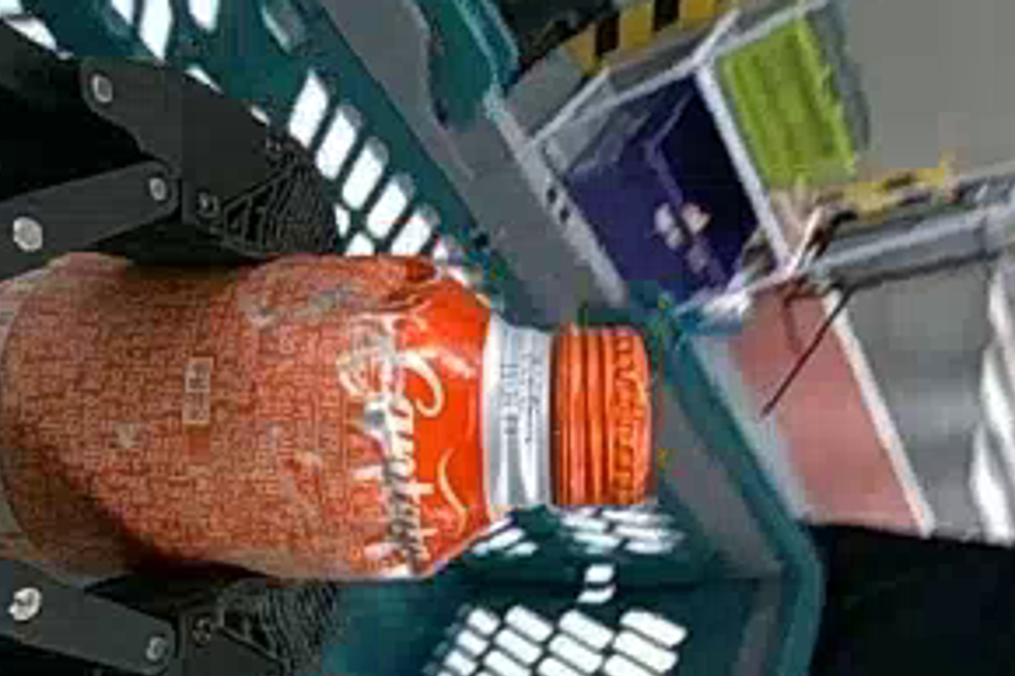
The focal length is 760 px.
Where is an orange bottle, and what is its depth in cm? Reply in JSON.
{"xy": [288, 418], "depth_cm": 12.4}
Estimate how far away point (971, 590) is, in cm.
290.0
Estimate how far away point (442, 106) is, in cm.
23.1
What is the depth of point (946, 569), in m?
2.989
